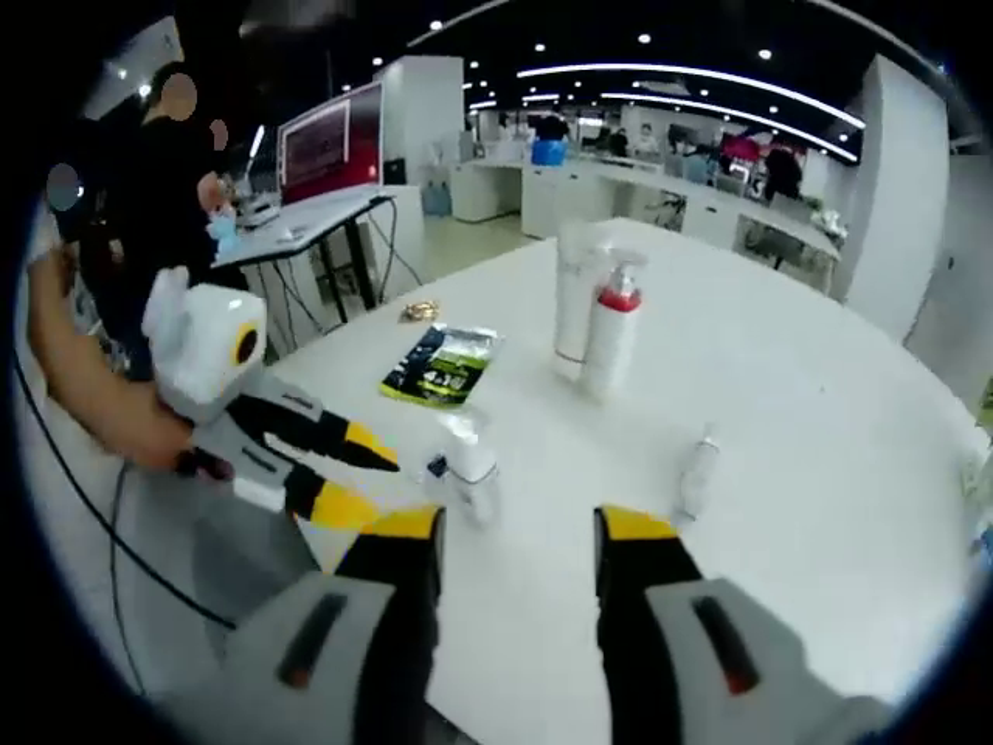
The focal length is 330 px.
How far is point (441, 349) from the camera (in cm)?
43.5
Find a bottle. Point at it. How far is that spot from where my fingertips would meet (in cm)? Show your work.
Where the fingertips would meet: at (543, 496), depth: about 12.8 cm
Bottle: at (615, 314), depth: about 29.0 cm
Forward = object depth - fingertip depth = 29.0 - 12.8 = 16.2 cm
Right of the fingertips: about 8.0 cm
Down from the fingertips: about -10.1 cm
Straight-line distance = sqrt(forward^2 + right^2 + down^2) = sqrt(16.2^2 + 8.0^2 + (-10.1)^2) = 20.7 cm
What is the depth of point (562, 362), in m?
0.381
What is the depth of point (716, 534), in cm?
22.2
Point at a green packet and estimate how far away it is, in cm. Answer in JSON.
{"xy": [439, 371], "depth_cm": 40.1}
